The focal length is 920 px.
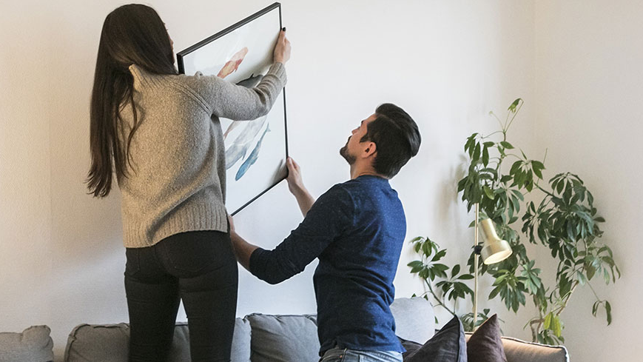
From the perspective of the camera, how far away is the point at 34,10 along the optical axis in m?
2.99

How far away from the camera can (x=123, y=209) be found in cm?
276

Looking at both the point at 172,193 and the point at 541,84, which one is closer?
the point at 172,193

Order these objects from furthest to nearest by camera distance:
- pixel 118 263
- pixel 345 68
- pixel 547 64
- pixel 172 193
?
1. pixel 547 64
2. pixel 345 68
3. pixel 118 263
4. pixel 172 193

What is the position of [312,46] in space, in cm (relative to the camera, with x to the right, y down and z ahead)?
(-3, -53, 363)

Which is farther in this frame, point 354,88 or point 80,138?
point 354,88

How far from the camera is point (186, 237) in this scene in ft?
8.67

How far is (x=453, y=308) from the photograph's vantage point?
13.5ft

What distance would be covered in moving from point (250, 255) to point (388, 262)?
426 millimetres

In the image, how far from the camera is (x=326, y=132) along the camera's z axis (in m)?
3.66

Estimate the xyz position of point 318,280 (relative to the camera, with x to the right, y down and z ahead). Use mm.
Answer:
(-9, 299, 2759)

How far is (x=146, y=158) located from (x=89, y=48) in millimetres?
632

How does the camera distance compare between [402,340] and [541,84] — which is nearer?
[402,340]

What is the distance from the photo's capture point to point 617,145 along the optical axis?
4.12m

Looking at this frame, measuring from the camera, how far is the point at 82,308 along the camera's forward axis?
3.05m

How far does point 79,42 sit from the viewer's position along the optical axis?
307 cm

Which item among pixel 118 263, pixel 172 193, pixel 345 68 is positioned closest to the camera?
pixel 172 193

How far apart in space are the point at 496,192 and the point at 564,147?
0.59 meters

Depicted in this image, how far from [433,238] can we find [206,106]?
1648 mm

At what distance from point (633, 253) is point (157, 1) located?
231 centimetres

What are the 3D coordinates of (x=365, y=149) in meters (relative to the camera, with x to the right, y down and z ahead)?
(0.13, -0.09, 2.80)

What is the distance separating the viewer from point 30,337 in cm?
268

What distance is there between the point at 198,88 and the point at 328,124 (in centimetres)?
106
